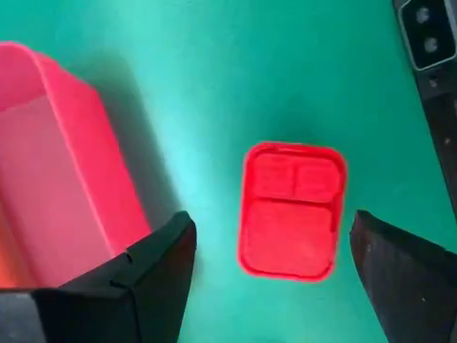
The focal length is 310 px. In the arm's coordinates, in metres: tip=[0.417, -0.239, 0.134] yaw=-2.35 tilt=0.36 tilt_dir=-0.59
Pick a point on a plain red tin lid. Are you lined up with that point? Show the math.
Plain red tin lid: pixel (291, 210)
Where the gripper would land: (271, 215)
Offset right in the image ≈ 0.010 m
Offset up in the image ≈ 0.003 m
Image right, in the arm's axes = (cos(yaw), sin(yaw)) = (cos(-2.35), sin(-2.35)) = (-0.703, -0.711)
Image up, in the arm's axes = (-sin(yaw), cos(yaw)) = (0.711, -0.703)
Move = offset right * image right + offset up * image up = 0.010 * (-0.703, -0.711) + 0.003 * (0.711, -0.703) = (-0.005, -0.009) m
Target = tip + move = (0.417, -0.239) + (-0.005, -0.009) = (0.412, -0.248) m
Length of the move = sqrt((-0.005)^2 + (-0.009)^2) = 0.010 m
Lined up (within 0.02 m)? 0.010 < 0.02, so yes
